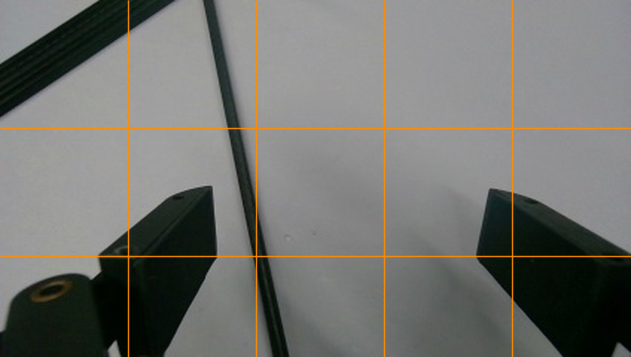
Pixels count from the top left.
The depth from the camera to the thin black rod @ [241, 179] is 133 mm.
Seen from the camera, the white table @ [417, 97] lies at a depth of 148 mm.
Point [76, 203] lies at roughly 133 mm from the camera.
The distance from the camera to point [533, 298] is 73 mm.
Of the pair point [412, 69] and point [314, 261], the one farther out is point [412, 69].
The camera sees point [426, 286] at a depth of 112 mm.
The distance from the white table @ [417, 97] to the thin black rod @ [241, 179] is 87 mm.
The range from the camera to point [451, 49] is 160 mm.
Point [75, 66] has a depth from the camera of 168 mm.
